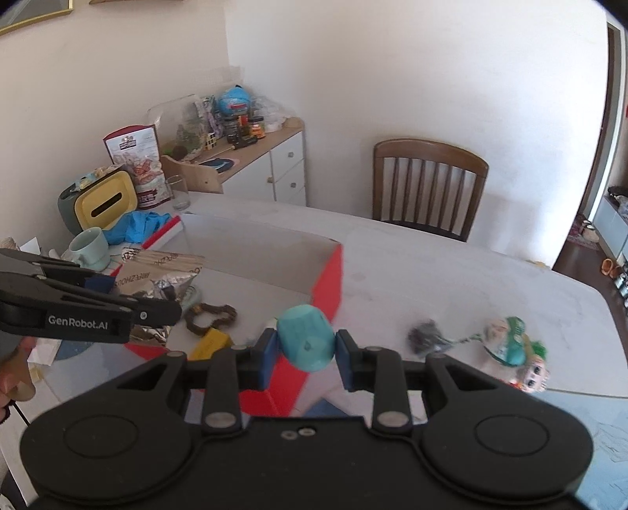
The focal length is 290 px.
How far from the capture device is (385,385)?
0.244 ft

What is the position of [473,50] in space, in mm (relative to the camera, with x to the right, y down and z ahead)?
(585, -764, 684)

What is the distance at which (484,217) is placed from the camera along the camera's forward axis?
3.541ft

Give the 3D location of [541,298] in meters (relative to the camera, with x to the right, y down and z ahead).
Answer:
(0.415, 0.055, 0.393)

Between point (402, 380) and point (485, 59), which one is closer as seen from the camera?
point (402, 380)

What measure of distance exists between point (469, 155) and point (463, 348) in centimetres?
83.0

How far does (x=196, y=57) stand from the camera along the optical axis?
0.868 m

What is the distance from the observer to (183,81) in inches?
34.20

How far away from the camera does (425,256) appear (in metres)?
0.493

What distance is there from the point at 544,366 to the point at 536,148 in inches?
38.79

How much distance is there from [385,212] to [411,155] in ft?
0.917

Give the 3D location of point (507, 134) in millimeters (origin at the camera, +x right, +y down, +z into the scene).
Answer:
(757, -504, 829)

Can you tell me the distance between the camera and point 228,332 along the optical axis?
1.270 ft

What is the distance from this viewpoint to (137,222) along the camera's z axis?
56.5 centimetres

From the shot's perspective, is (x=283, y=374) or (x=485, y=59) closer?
(x=283, y=374)

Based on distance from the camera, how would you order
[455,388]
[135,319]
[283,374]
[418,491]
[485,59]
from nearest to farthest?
[418,491] → [455,388] → [135,319] → [283,374] → [485,59]

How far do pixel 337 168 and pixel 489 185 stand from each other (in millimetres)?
655

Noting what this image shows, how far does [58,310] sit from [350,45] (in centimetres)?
116.9

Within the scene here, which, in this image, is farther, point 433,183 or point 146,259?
point 433,183

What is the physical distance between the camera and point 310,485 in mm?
40

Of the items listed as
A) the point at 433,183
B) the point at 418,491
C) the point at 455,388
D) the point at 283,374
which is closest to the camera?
the point at 418,491

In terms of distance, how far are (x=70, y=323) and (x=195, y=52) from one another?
3.916 ft

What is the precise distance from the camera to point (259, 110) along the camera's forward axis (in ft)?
3.431
